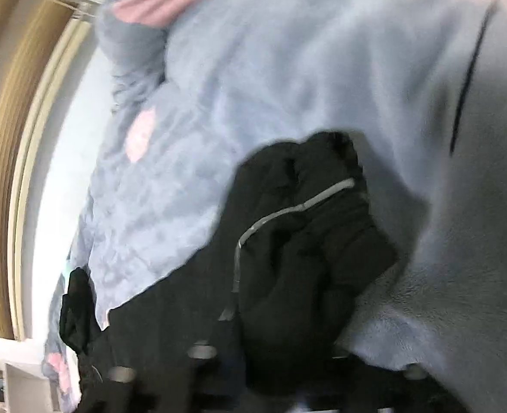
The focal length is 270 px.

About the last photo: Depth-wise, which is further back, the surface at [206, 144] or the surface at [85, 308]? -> surface at [85, 308]
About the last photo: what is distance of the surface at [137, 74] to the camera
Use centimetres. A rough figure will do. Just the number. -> 47
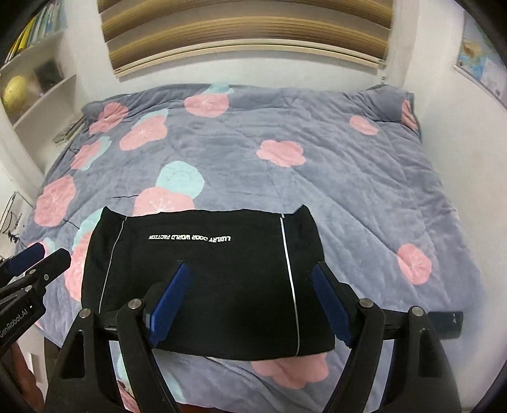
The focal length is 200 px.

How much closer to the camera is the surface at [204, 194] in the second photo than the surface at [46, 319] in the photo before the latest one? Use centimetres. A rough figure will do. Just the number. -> 35
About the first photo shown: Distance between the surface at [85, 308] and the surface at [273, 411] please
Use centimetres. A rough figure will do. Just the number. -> 64
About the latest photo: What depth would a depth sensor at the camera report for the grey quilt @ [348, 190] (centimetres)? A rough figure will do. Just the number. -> 53
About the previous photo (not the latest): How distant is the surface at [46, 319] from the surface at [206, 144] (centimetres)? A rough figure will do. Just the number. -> 123
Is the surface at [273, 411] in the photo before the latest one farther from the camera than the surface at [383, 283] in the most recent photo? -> No
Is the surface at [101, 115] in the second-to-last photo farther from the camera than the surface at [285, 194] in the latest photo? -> Yes
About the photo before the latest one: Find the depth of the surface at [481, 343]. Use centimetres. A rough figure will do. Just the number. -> 8
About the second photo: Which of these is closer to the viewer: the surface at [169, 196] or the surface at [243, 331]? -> surface at [243, 331]
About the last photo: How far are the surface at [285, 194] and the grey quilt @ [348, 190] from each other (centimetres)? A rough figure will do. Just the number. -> 19
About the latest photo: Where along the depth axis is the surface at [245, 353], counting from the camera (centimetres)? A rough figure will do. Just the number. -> 26
